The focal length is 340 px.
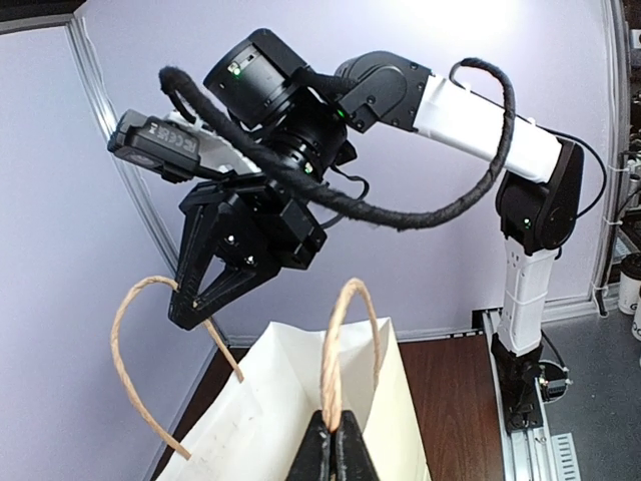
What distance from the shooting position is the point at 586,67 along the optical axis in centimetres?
41.2

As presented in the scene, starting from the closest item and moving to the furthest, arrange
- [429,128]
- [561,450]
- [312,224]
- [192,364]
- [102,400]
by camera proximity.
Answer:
[312,224]
[429,128]
[561,450]
[102,400]
[192,364]

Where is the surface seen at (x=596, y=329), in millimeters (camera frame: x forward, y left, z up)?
(562, -581, -171)

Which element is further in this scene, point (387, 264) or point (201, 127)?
point (387, 264)

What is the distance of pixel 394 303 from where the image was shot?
0.76 meters

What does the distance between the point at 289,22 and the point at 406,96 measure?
39.1cm

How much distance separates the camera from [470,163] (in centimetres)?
56.1

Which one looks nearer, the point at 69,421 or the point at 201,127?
the point at 201,127

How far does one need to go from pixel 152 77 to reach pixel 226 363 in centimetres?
71.7

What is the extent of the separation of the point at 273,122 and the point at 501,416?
0.59 metres

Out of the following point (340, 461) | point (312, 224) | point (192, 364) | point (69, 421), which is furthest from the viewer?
point (192, 364)

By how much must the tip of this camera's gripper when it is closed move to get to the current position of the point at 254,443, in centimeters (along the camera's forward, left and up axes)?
(13.6, 5.9, -9.7)

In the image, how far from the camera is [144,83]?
0.59 metres

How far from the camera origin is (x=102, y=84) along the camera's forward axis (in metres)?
0.60

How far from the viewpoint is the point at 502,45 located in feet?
1.44

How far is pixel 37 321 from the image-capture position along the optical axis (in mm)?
448

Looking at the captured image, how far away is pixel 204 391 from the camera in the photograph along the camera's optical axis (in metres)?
0.77

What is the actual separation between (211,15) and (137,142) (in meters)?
0.53

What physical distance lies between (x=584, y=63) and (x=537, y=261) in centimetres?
39.3

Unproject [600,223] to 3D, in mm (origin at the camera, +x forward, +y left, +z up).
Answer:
(546, -565, 55)

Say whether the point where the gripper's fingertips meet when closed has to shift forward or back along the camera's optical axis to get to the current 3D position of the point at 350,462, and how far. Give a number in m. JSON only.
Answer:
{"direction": "back", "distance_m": 0.028}

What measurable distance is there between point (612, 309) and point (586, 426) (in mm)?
316

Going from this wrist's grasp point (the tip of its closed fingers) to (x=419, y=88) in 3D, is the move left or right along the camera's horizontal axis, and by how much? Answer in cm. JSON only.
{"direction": "right", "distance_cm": 7.1}

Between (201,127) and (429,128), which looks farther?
(429,128)

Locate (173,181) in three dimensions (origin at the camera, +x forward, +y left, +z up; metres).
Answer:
(0.192, 0.097, 0.043)

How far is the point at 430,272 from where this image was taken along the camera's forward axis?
69.9 centimetres

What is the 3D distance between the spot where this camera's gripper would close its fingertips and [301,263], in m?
0.14
